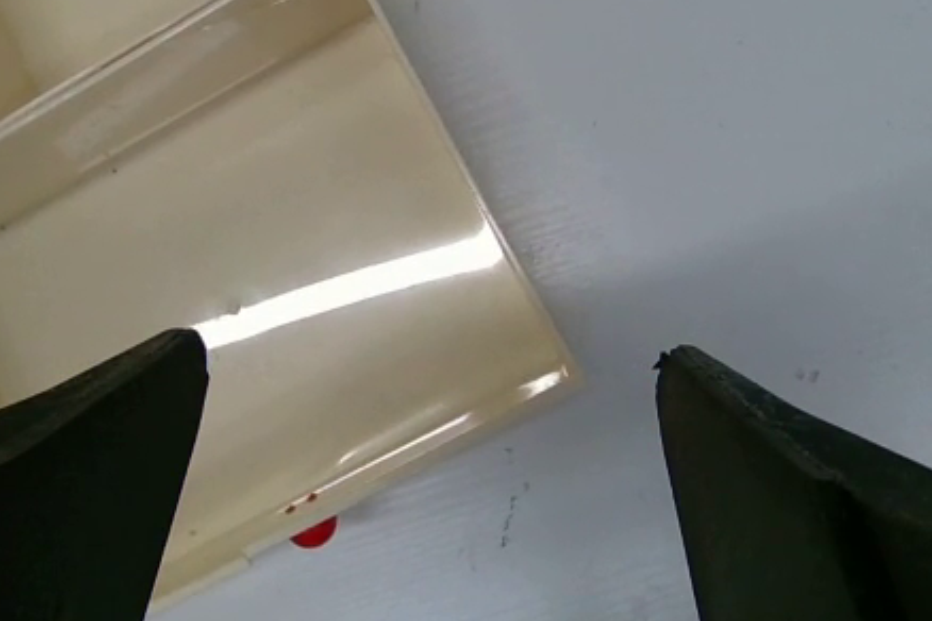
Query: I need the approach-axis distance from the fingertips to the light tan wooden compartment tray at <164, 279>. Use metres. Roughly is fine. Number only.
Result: 0.13
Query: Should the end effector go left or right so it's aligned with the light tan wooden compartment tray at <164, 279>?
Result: left
